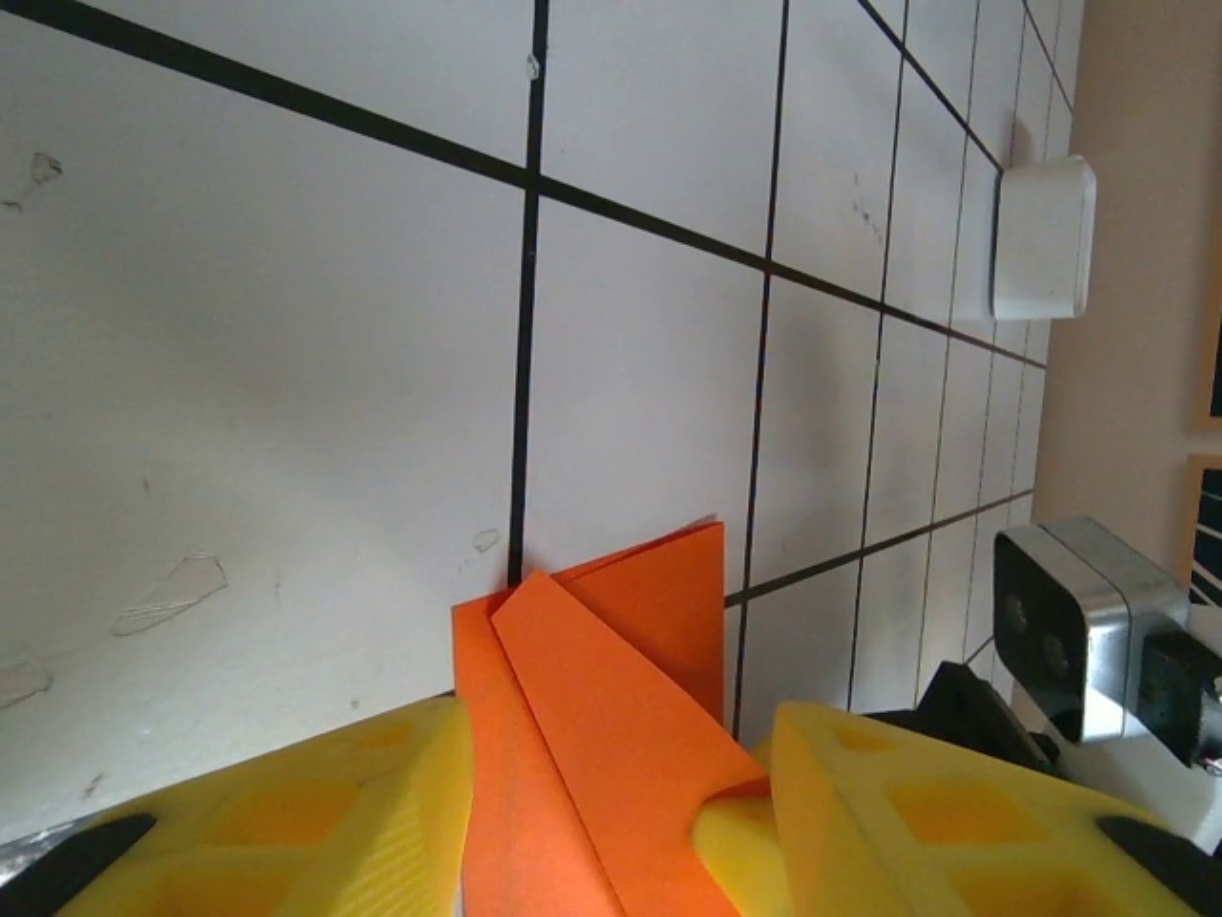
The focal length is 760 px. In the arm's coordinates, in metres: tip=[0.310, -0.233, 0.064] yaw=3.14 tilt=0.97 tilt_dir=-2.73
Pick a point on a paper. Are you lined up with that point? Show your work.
Paper: pixel (611, 669)
Going straight down, the gripper lands at: (360, 643)
Gap right in the picture ≈ 0.060 m
Gap up in the picture ≈ -0.023 m
Picture right, in the arm's axes = (cos(yaw), sin(yaw)) = (cos(3.14), sin(3.14)) = (-1.000, 0.002)
Picture up, in the arm's axes = (-sin(yaw), cos(yaw)) = (-0.002, -1.000)
Move = gap right · picture right + gap up · picture up = 0.060 · (-1.000, 0.002) + (-0.023) · (-0.002, -1.000) = (-0.060, 0.023) m
Goal = tip + move = (0.310, -0.233) + (-0.060, 0.023) = (0.250, -0.210) m
Length of the move = √((-0.060)² + 0.023²) = 0.064 m
Lined up (within 0.02 m)? 0.064 ≥ 0.02, so no
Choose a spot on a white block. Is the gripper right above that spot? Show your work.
White block: pixel (1041, 237)
Going straight down, the gripper lands at: (360, 643)
Gap right in the picture ≈ 0.421 m
Gap up in the picture ≈ 0.117 m
Picture right, in the arm's axes = (cos(yaw), sin(yaw)) = (cos(3.14), sin(3.14)) = (-1.000, 0.002)
Picture up, in the arm's axes = (-sin(yaw), cos(yaw)) = (-0.002, -1.000)
Move = gap right · picture right + gap up · picture up = 0.421 · (-1.000, 0.002) + 0.117 · (-0.002, -1.000) = (-0.421, -0.116) m
Goal = tip + move = (0.310, -0.233) + (-0.421, -0.116) = (-0.111, -0.349) m
Length of the move = √((-0.421)² + (-0.116)²) = 0.437 m
Lined up (within 0.02 m)? 0.437 ≥ 0.02, so no
